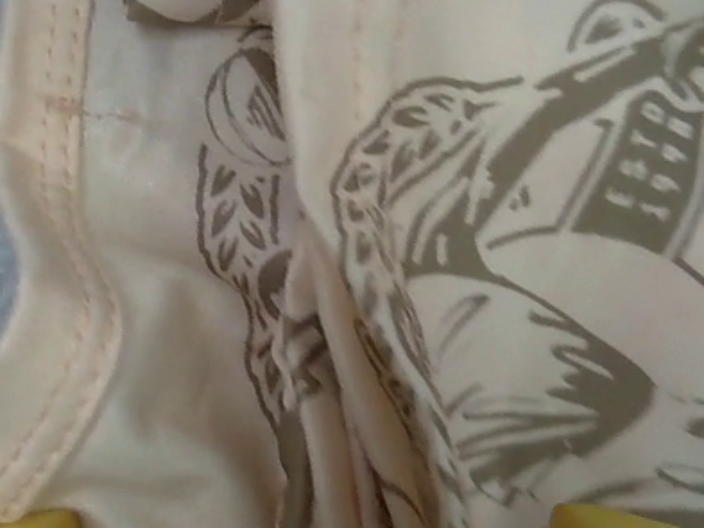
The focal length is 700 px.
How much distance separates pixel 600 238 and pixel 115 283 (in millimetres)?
71

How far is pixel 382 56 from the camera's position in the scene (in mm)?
91

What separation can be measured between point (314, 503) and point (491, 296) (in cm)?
3.8

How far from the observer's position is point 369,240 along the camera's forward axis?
0.086 metres

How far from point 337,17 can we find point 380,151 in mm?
18

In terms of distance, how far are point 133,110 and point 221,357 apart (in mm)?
38

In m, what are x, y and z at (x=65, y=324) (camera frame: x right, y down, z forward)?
(-0.040, 0.009, 0.095)

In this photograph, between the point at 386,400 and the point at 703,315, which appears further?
the point at 703,315

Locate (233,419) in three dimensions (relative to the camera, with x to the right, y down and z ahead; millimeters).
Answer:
(-17, 22, 97)

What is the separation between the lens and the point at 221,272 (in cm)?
10.2

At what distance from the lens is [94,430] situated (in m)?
0.091

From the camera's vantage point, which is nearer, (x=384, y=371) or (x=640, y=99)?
(x=384, y=371)

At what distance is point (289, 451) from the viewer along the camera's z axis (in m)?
0.089

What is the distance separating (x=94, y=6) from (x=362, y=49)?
42 millimetres

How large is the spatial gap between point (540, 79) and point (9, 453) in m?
0.089

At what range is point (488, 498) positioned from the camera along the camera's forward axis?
0.102 m

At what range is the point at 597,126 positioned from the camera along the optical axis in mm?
104

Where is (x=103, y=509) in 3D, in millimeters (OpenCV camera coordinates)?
(-33, 32, 89)

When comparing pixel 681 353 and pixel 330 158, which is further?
pixel 681 353

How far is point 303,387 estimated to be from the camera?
8.9 centimetres

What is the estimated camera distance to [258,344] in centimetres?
9.9
